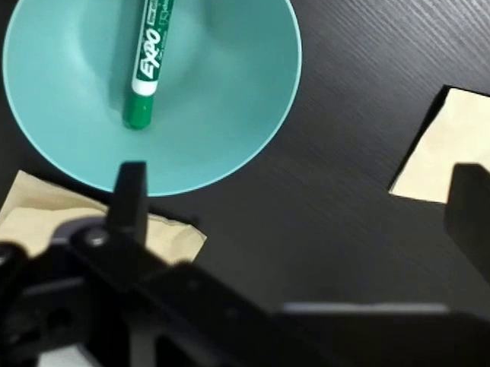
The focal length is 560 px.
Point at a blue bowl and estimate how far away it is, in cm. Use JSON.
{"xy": [232, 60], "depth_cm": 38.6}
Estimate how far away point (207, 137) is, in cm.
38.7
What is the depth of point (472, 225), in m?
0.146
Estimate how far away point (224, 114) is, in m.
0.386
